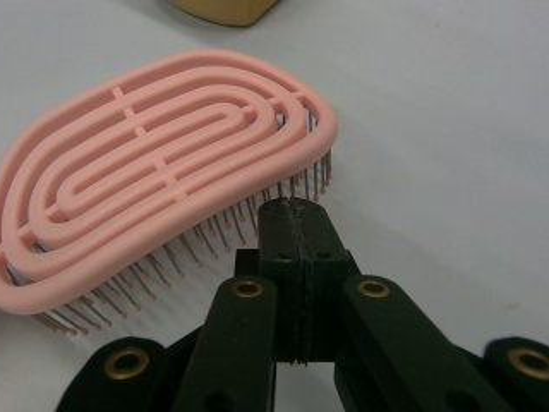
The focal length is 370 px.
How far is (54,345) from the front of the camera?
0.114 m

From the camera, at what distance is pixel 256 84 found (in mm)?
109

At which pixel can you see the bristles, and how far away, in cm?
[237, 227], 11.5 cm

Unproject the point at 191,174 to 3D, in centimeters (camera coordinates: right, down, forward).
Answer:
(-2.4, -0.9, 10.7)

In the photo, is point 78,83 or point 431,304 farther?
point 78,83

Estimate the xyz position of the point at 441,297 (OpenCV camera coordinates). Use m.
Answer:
(0.052, 0.028, 0.118)

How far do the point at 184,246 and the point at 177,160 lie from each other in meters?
0.034

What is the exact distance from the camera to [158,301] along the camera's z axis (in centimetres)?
12.0

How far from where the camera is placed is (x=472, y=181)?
0.138 meters

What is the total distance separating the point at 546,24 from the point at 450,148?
0.093m

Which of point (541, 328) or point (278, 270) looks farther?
point (541, 328)

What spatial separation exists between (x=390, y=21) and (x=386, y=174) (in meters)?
0.092

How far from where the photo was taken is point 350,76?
6.59 inches

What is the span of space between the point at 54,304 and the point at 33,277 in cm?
1.0

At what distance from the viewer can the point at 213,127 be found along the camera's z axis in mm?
96

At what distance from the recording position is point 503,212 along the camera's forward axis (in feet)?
0.431

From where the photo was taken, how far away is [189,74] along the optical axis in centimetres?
12.7

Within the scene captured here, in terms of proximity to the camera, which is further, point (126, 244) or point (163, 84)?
point (163, 84)
